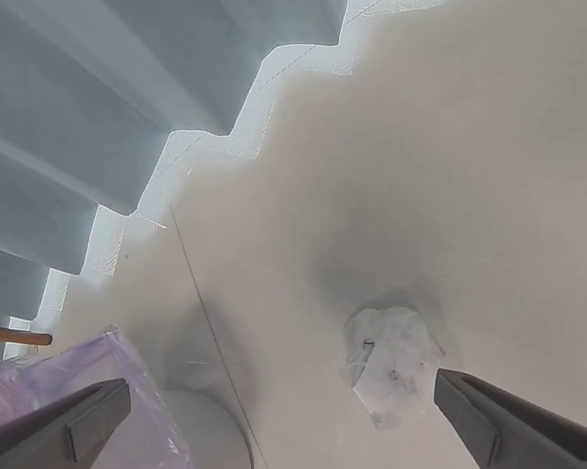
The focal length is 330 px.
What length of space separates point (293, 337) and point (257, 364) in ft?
0.185

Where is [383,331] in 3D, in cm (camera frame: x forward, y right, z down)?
(28.5, 8.0, 8.6)

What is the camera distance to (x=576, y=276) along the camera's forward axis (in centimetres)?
25.8

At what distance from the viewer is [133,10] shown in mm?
292

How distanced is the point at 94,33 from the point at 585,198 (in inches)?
22.20

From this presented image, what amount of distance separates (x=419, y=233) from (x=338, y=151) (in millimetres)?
153

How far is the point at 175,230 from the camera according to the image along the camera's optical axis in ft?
1.667

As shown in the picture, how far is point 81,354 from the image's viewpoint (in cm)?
22.0

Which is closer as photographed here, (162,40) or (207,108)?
(162,40)

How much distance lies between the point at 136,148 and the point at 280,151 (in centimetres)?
23.4

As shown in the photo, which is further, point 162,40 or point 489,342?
point 162,40

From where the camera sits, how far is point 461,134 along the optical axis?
13.82 inches

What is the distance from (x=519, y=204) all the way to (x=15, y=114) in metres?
0.590

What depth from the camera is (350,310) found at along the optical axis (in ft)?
1.147

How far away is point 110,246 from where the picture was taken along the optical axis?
1.891 ft

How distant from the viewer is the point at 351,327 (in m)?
0.336

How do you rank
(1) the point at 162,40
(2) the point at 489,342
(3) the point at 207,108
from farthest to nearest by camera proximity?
(3) the point at 207,108, (1) the point at 162,40, (2) the point at 489,342

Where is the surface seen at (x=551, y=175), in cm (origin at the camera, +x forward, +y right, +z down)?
(29.2, 27.2, -6.0)

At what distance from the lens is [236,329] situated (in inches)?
15.89

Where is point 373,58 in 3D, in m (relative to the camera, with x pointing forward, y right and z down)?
(0.441, 0.118, -0.255)

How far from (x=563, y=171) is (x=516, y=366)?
0.204 meters

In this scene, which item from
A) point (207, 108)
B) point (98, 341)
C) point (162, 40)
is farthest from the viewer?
point (207, 108)

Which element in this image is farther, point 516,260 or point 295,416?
point 295,416
